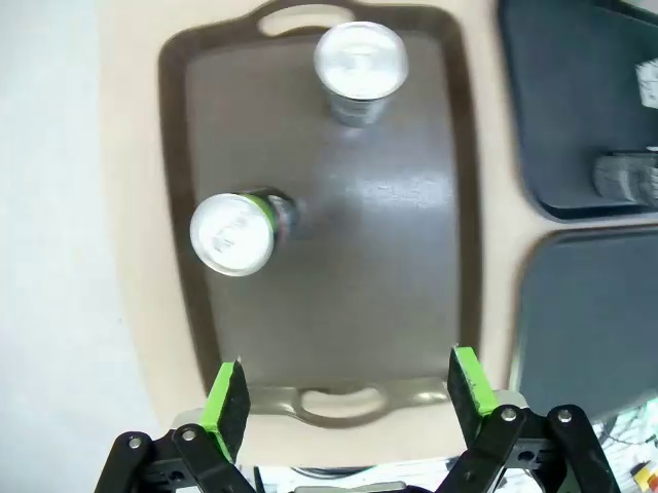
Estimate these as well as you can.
(1) From this vantage point, how far off is the brown tray at pixel (x=411, y=258), in cm?
Solution: around 34.9 centimetres
(2) I want to know how far the spot at (x=429, y=371) is from the camera. In cm, please.
Solution: around 37.5 centimetres
(3) Which of the two, the spot at (x=432, y=438) or the spot at (x=559, y=120), is further from the camera?
Solution: the spot at (x=432, y=438)
(4) What is the distance between the camera and the spot at (x=591, y=122), in cm?
Solution: around 31.3 centimetres
(5) Give the depth of the spot at (x=422, y=305) relative to the camera. In cm, please.
Solution: around 35.8 centimetres
